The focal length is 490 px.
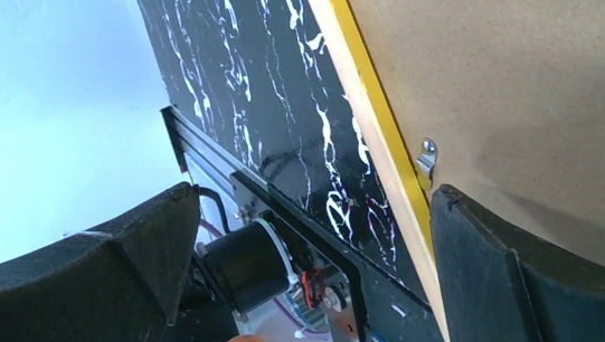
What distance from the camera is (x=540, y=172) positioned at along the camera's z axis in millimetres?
138

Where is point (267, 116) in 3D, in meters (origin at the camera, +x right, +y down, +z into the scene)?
(-0.023, -0.038, 0.337)

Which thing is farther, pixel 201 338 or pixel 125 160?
pixel 125 160

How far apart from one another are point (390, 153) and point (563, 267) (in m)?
0.111

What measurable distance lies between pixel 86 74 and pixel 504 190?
1.742 feet

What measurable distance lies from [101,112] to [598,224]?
56.9 cm

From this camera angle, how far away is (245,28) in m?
0.312

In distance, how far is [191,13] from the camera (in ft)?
1.297

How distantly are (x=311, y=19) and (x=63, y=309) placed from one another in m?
0.187

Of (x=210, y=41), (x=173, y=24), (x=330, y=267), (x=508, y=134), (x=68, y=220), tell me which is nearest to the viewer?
(x=508, y=134)

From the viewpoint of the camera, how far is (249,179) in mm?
443

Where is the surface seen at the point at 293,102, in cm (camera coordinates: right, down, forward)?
(-0.5, -4.2, 29.1)

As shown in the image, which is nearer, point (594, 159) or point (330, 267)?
point (594, 159)

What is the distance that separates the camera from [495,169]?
15.3 cm

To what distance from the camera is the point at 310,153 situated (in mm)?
302

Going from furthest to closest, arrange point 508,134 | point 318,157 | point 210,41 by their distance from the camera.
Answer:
point 210,41
point 318,157
point 508,134

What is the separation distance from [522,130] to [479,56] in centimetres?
2.5

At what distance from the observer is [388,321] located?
31.0 centimetres

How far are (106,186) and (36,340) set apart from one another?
593 millimetres

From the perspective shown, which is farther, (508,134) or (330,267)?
(330,267)

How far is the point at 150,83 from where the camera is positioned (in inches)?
23.86

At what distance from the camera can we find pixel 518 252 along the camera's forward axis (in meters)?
0.089

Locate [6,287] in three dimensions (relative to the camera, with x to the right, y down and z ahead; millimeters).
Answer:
(-42, 16, 72)
